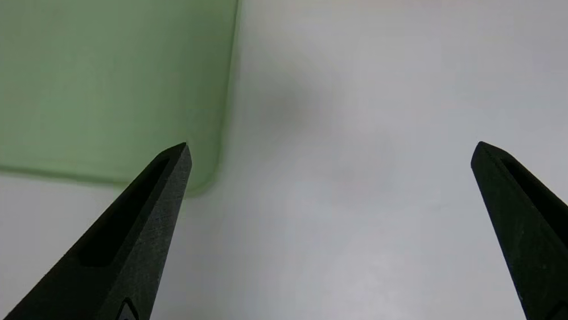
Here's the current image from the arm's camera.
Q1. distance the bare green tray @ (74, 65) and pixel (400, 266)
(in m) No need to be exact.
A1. 0.34

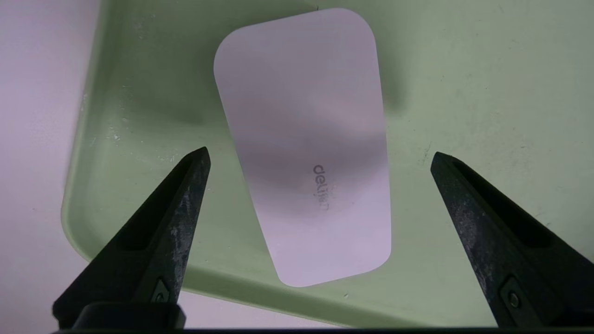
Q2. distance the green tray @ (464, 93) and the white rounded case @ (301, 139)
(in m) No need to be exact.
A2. 0.09

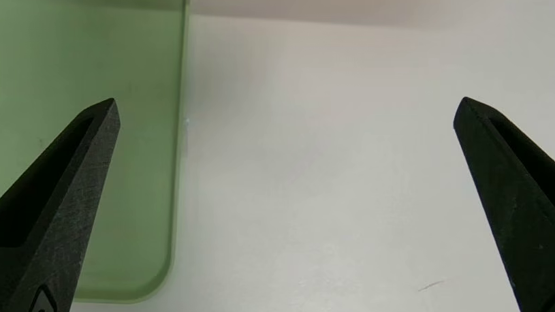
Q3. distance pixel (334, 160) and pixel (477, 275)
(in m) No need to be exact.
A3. 0.14

